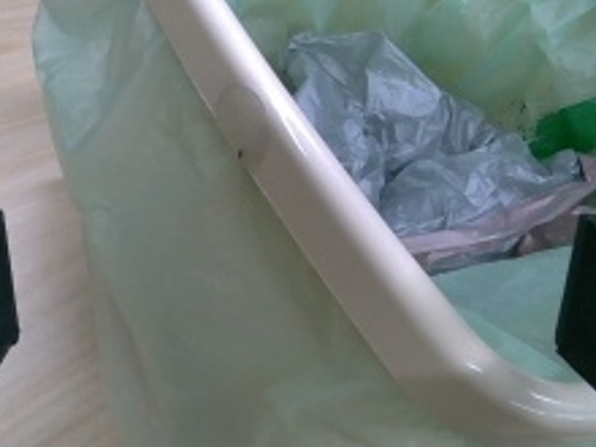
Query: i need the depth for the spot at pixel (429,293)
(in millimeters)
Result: 112
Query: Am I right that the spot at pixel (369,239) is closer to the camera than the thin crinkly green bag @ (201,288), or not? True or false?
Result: True
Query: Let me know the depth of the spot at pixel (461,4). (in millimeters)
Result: 226
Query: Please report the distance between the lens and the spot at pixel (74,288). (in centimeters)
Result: 23.3
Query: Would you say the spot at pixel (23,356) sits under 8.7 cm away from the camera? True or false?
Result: False
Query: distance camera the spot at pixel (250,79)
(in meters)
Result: 0.125
